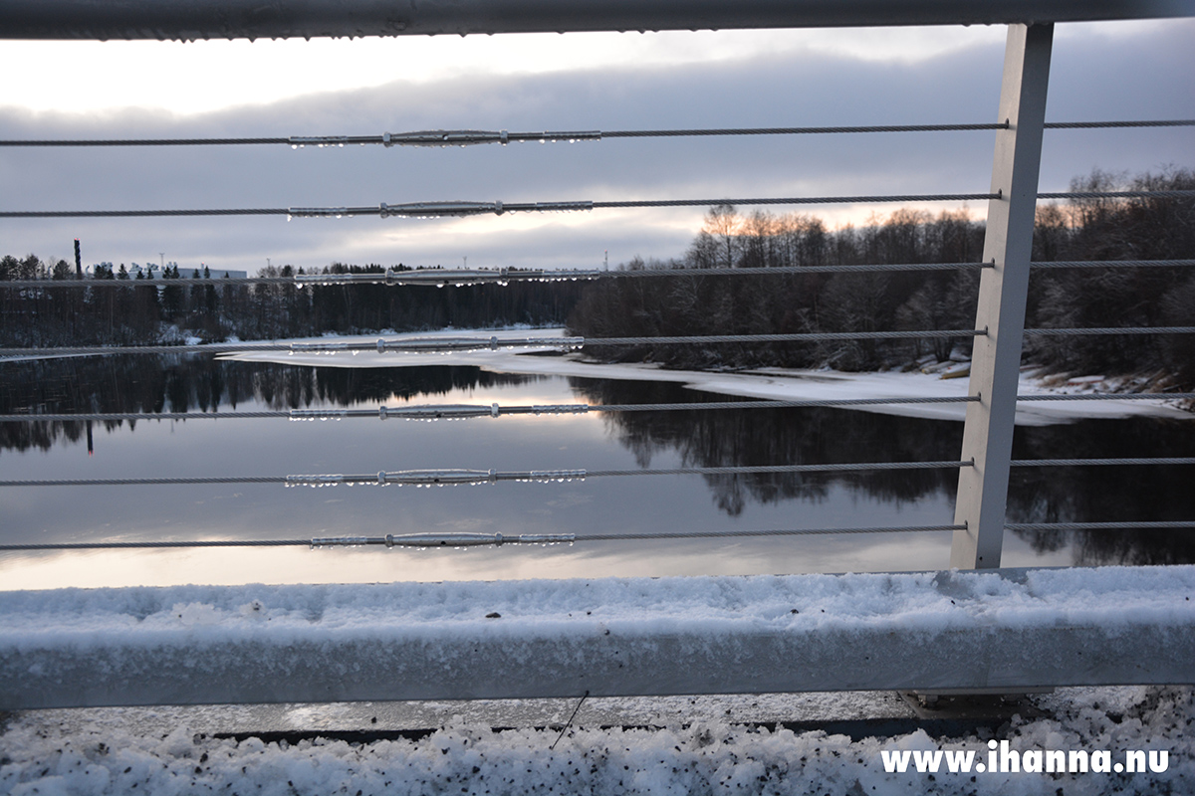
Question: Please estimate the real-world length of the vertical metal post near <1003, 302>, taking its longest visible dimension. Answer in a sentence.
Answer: That's around 0.85 m.

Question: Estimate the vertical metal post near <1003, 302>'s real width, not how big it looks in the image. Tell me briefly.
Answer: 0.07 m

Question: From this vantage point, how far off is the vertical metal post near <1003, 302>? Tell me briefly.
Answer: Estimated at 1.31 m.

